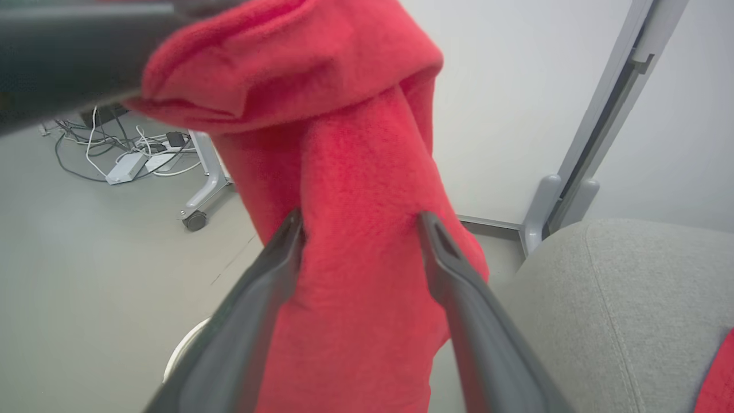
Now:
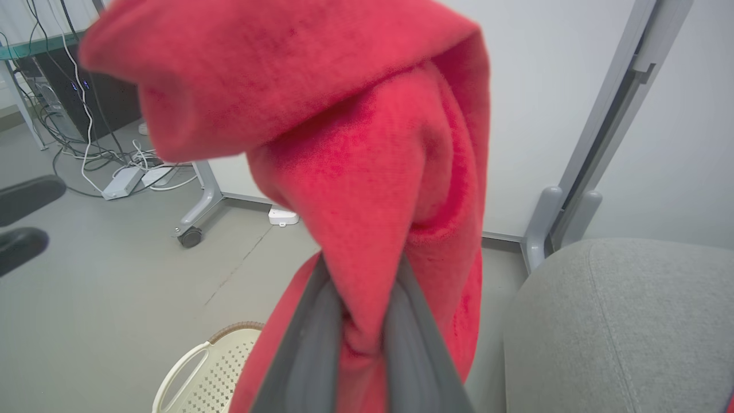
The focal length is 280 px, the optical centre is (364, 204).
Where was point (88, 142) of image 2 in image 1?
[92, 128]
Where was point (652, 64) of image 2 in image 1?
[651, 55]
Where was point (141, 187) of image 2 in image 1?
[144, 172]
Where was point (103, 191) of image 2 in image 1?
[107, 176]
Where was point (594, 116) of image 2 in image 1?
[594, 105]
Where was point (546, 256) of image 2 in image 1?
[543, 239]
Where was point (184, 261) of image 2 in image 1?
[189, 244]
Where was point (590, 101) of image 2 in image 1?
[591, 91]
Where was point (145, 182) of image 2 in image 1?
[149, 168]
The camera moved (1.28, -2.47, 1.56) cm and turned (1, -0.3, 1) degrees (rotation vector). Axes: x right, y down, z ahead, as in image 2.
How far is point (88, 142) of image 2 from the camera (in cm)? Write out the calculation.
Same point in image 1: (92, 128)
Lens distortion: too large to triangulate
Depth by eye ≈ 138.3 cm
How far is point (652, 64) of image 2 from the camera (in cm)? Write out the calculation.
Same point in image 1: (651, 55)
Lens distortion: too large to triangulate
Depth by eye ≈ 43.5 cm
